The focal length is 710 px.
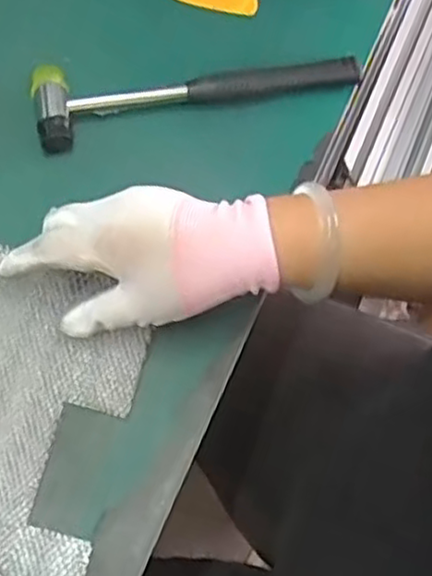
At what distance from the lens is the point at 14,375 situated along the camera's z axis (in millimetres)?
452

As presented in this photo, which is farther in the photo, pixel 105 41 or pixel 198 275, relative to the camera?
pixel 105 41

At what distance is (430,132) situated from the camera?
84.5 centimetres

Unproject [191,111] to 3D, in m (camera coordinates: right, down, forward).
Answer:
(-0.018, -0.132, 0.529)

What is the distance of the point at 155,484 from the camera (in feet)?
1.457

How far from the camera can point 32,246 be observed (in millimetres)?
431

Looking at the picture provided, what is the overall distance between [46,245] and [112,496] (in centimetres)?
15.9

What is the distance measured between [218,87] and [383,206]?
164 millimetres

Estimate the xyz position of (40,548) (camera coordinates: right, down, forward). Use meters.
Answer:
(-0.104, 0.153, 0.419)

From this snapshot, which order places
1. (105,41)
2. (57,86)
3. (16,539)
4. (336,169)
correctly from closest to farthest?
1. (16,539)
2. (57,86)
3. (105,41)
4. (336,169)

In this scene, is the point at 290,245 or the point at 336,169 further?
the point at 336,169

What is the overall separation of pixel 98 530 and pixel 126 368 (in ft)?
0.323

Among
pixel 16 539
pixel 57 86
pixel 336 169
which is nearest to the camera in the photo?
pixel 16 539

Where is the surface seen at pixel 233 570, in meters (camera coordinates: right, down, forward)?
(0.014, 0.251, 0.649)

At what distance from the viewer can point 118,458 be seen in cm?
44.7

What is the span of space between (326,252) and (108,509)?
20.4 cm

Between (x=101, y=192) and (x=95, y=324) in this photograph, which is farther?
(x=101, y=192)

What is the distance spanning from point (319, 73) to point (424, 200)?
0.509ft

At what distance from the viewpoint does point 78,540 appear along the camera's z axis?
0.425 meters

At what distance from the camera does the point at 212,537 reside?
3.254ft

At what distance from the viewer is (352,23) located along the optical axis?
626 mm

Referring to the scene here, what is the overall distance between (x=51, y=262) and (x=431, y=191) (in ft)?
0.772

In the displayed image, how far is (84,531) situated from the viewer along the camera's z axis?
43.0 cm
